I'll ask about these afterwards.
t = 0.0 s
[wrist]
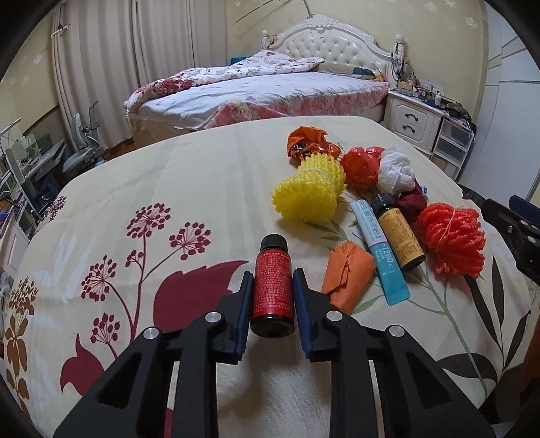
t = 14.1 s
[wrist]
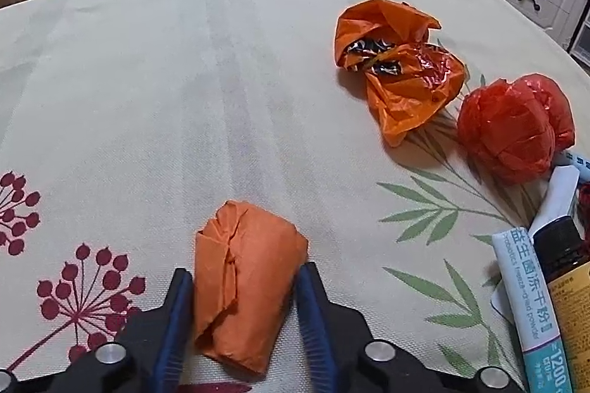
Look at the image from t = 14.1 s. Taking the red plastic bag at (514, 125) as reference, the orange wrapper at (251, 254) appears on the left side in the photo.
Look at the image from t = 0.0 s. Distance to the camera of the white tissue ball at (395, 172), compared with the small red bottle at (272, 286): farther.
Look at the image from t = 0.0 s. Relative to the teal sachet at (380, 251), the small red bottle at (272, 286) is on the left in the image.
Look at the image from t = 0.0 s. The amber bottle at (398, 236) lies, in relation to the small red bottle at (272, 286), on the right side of it in the image.
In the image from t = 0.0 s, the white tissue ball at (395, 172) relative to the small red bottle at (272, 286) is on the right.
